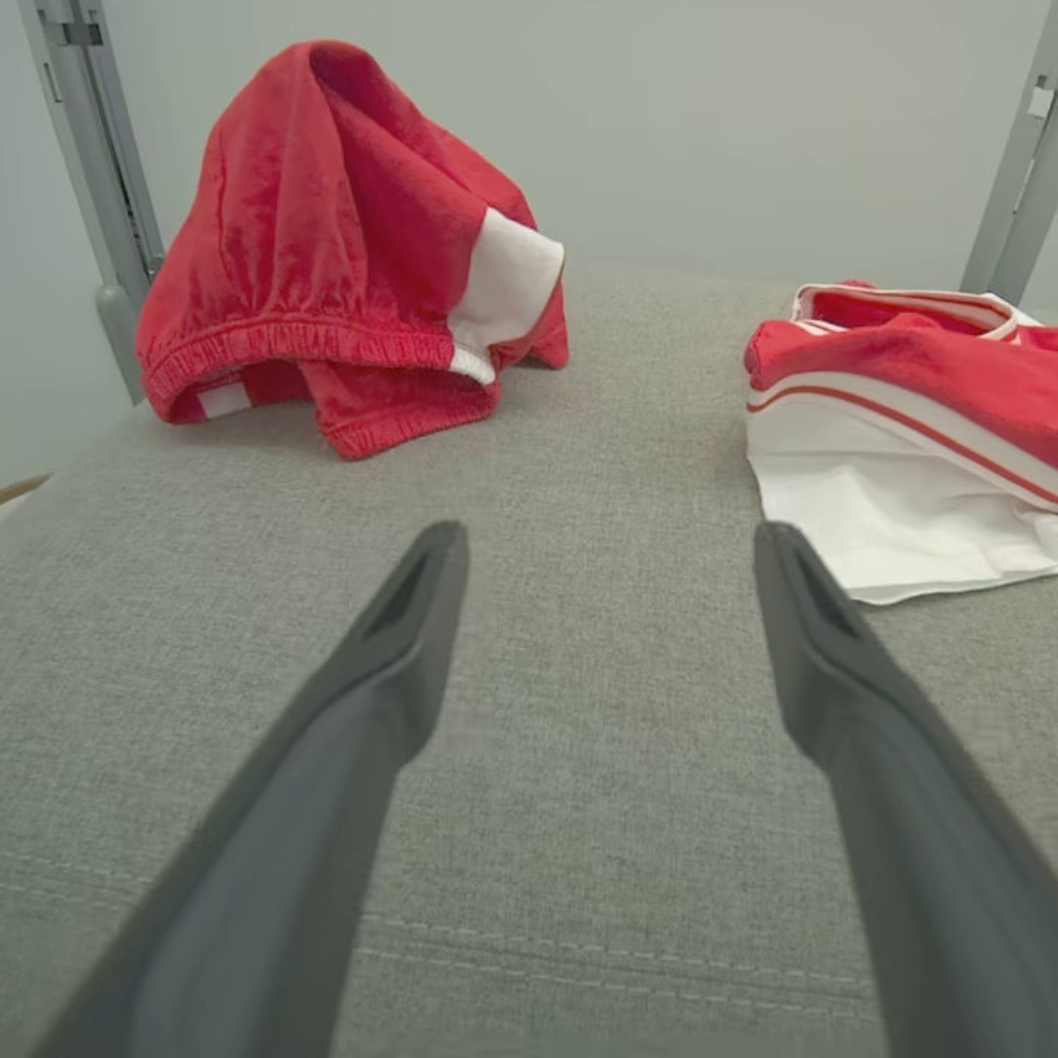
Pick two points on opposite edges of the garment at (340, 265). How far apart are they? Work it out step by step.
Actual span ≈ 17.9 cm
Edge pixels: (191, 207), (567, 353)
Span in the image = √((567 − 191)² + (353 − 207)²) = 403 px
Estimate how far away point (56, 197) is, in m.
0.694
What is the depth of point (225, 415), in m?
0.346
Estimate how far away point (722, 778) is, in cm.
21.2
